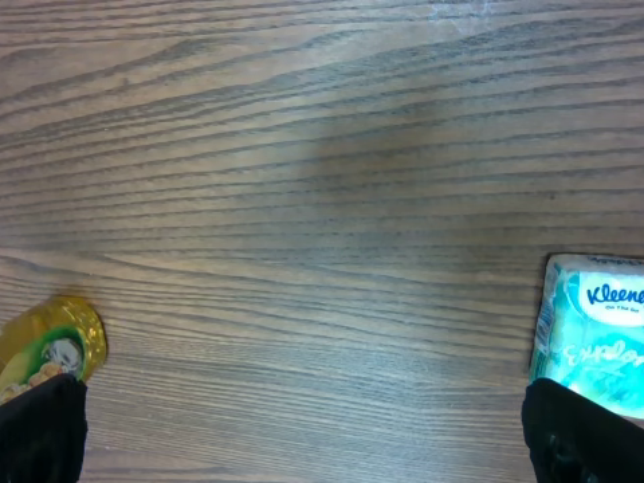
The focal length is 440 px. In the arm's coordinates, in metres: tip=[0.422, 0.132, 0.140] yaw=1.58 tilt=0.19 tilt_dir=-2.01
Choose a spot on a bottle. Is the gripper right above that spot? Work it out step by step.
Bottle: at (32, 352)
Where the gripper would land: (364, 213)
Gap right in the picture ≈ -0.177 m
Gap up in the picture ≈ -0.076 m
Picture right, in the arm's axes = (cos(yaw), sin(yaw)) = (cos(1.58), sin(1.58)) = (-0.009, 1.000)
Picture up, in the arm's axes = (-sin(yaw), cos(yaw)) = (-1.000, -0.009)
Move = gap right · picture right + gap up · picture up = -0.177 · (-0.009, 1.000) + (-0.076) · (-1.000, -0.009) = (0.078, -0.176) m
Target = tip + move = (0.422, 0.132) + (0.078, -0.176) = (0.500, -0.044) m
Length of the move = √(0.078² + (-0.176)²) = 0.193 m
Lined up (within 0.02 m)? 0.193 ≥ 0.02, so no
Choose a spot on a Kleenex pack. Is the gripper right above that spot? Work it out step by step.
Kleenex pack: at (608, 328)
Where the gripper would land: (364, 213)
Gap right in the picture ≈ 0.112 m
Gap up in the picture ≈ -0.037 m
Picture right, in the arm's axes = (cos(yaw), sin(yaw)) = (cos(1.58), sin(1.58)) = (-0.009, 1.000)
Picture up, in the arm's axes = (-sin(yaw), cos(yaw)) = (-1.000, -0.009)
Move = gap right · picture right + gap up · picture up = 0.112 · (-0.009, 1.000) + (-0.037) · (-1.000, -0.009) = (0.036, 0.112) m
Target = tip + move = (0.422, 0.132) + (0.036, 0.112) = (0.458, 0.244) m
Length of the move = √(0.036² + 0.112²) = 0.118 m
Lined up (within 0.02 m)? 0.118 ≥ 0.02, so no
